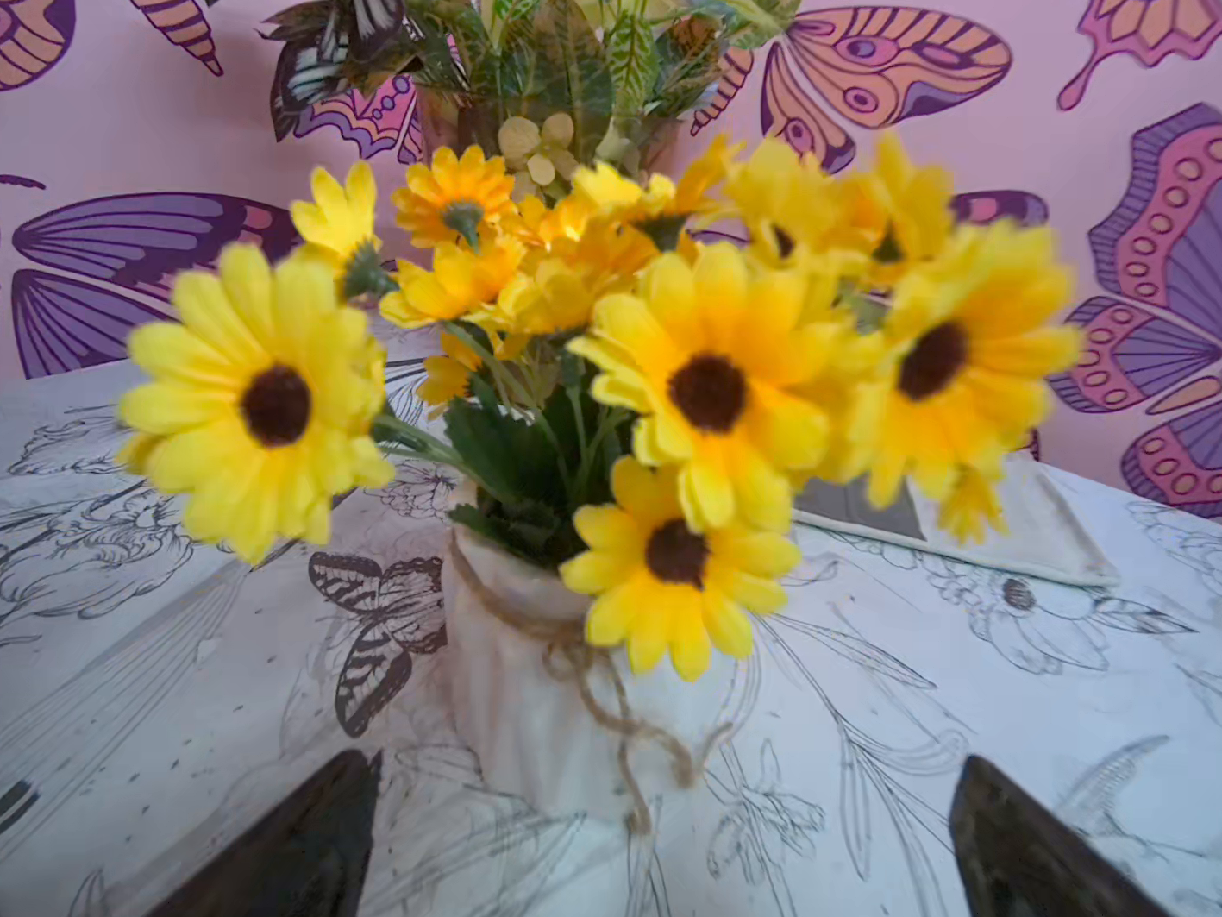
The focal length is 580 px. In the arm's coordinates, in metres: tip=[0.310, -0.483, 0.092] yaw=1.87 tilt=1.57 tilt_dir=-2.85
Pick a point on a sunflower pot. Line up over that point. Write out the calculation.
Sunflower pot: at (591, 739)
Where the gripper would land: (665, 786)
Gap right in the picture ≈ -0.014 m
Gap up in the picture ≈ 0.038 m
Picture right, in the arm's axes = (cos(yaw), sin(yaw)) = (cos(1.87), sin(1.87)) = (-0.295, 0.956)
Picture up, in the arm's axes = (-sin(yaw), cos(yaw)) = (-0.956, -0.295)
Move = gap right · picture right + gap up · picture up = -0.014 · (-0.295, 0.956) + 0.038 · (-0.956, -0.295) = (-0.032, -0.025) m
Goal = tip + move = (0.310, -0.483) + (-0.032, -0.025) = (0.278, -0.508) m
Distance to move = √((-0.032)² + (-0.025)²) = 0.041 m
Already lined up (within 0.02 m)? 0.041 ≥ 0.02, so no
